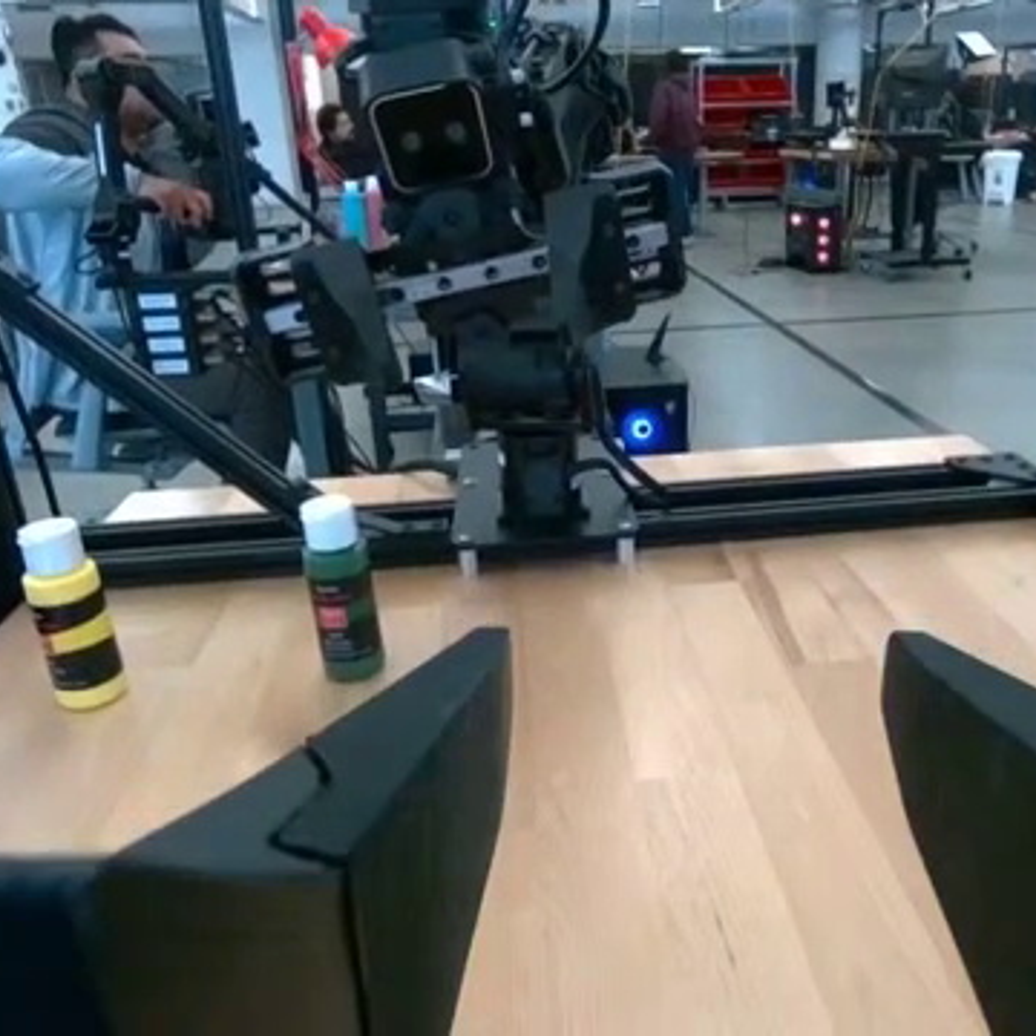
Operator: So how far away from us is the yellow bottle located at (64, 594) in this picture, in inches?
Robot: 18.5in.
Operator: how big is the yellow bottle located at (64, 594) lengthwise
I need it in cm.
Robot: 10.2cm.
